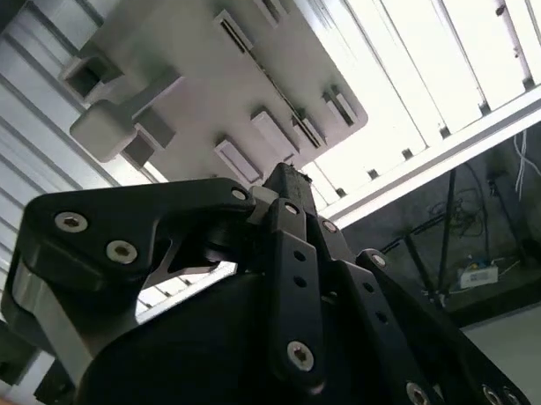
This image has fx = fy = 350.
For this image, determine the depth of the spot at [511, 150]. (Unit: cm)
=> 124.3 cm
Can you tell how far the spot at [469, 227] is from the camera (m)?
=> 1.408 m
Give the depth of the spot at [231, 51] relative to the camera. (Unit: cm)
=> 30.7 cm
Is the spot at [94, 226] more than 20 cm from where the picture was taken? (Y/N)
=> N
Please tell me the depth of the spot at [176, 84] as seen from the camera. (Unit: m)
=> 0.320 m
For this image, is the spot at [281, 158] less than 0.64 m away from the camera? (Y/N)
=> Y
